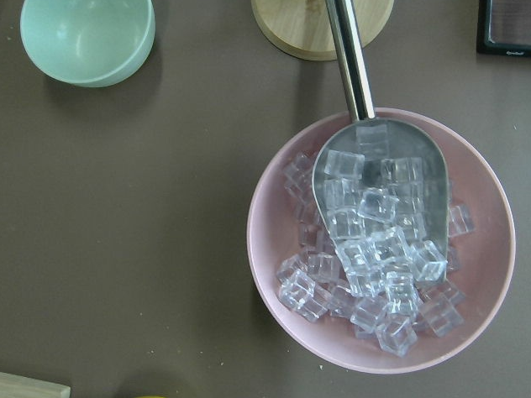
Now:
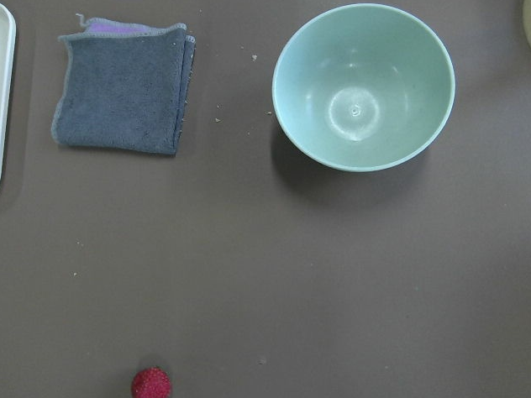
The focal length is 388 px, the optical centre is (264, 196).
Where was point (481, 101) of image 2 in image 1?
[206, 48]
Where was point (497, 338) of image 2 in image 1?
[179, 227]
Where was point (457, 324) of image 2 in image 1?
[153, 214]
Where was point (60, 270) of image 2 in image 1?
out of view
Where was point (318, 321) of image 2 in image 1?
[55, 203]
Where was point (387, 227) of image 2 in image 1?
[118, 138]
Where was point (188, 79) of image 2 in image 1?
out of view
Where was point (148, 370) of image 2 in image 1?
out of view
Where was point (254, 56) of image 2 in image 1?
out of view
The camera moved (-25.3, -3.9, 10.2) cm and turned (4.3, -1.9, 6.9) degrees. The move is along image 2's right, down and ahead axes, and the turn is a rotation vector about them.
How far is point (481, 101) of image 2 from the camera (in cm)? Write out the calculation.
Match in image 1: (206, 48)
Lens distortion: small
Corrected for the turn = (206, 48) rotated by (-4.3, 1.9, -6.9) degrees = (205, 88)
Disparity in x = 205 - 481 = -276 px
Pixels from centre = 205 - 264 = -59 px
Depth = (focal length * move right - pixels from centre * move ahead) / disparity = (388 * (-25.3) - (-59) * 10.2) / (-276) = (-9816.4 - (-601.8)) / (-276) = -9214.6 / (-276) = 33.4 cm
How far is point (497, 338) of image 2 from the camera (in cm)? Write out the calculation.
Match in image 1: (179, 227)
Lens distortion: small
Corrected for the turn = (179, 227) rotated by (-4.3, 1.9, -6.9) degrees = (198, 265)
Disparity in x = 198 - 497 = -299 px
Pixels from centre = 198 - 264 = -66 px
Depth = (focal length * move right - pixels from centre * move ahead) / disparity = (388 * (-25.3) - (-66) * 10.2) / (-299) = (-9816.4 - (-673.2)) / (-299) = -9143.2 / (-299) = 30.6 cm
